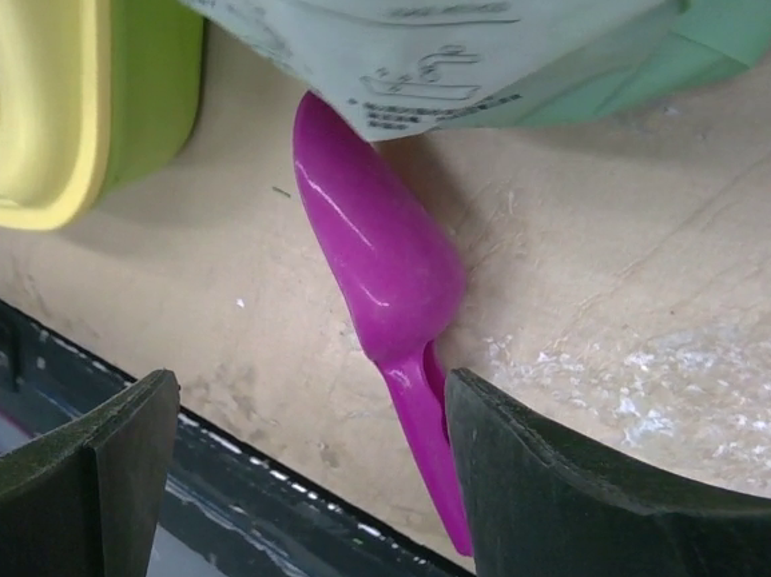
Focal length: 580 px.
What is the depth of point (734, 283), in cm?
21.1
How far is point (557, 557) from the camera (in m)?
0.082
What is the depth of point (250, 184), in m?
0.327
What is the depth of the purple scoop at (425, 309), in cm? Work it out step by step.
Physical span ≈ 4.7 cm
Edge pixels: (358, 337), (462, 294)
Apparent span = sqrt((462 - 358)^2 + (337 - 294)^2) = 113 px
Distance = focal length * physical span / apparent span = 580 * 4.7 / 113 = 24.1 cm
